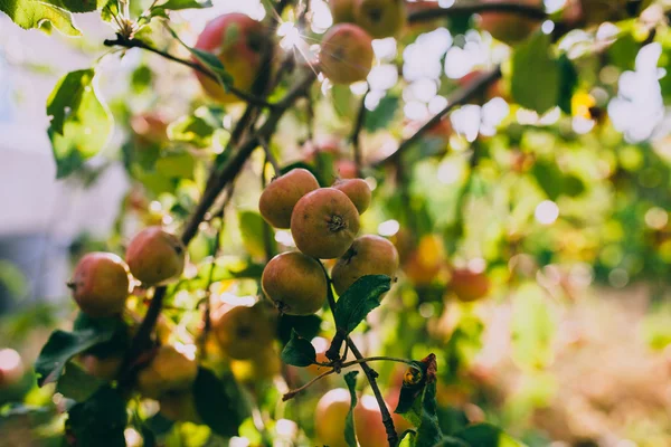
Prompt: From this vantage point, how far off is pixel (106, 267)?
Response: 505 mm

Prompt: Which of pixel (611, 12) or the cluster of apples located at (320, 240) is the shorter distance from the camera?
Response: the cluster of apples located at (320, 240)

Prompt: How far from the camera would you say the thin twig located at (183, 62) is?
Response: 465 mm

Prompt: Let me check the distance from the thin twig located at (183, 62) to the green leaf located at (76, 121).
Response: 105 mm

Prompt: Is the green leaf located at (76, 121) in excess of 340 mm from the lens?
Response: yep

Prompt: Report the depth value at pixel (230, 329).
Response: 535 mm

Prompt: depth of pixel (106, 370)
Response: 520 mm

